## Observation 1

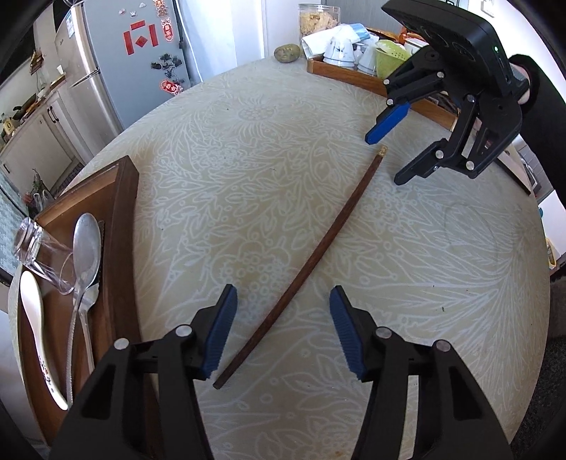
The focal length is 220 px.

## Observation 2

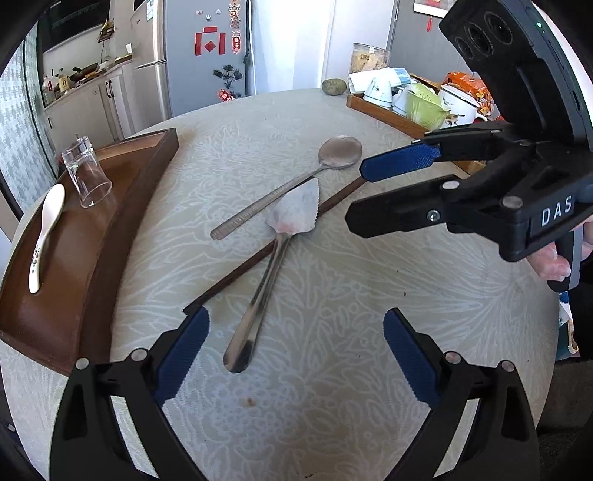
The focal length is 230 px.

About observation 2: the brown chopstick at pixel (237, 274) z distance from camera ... 5.6 inches.
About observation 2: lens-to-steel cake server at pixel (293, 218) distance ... 6.8 inches.
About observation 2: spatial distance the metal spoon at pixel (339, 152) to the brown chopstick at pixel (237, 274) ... 6.6 inches.
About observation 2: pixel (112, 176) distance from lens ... 7.7 inches.
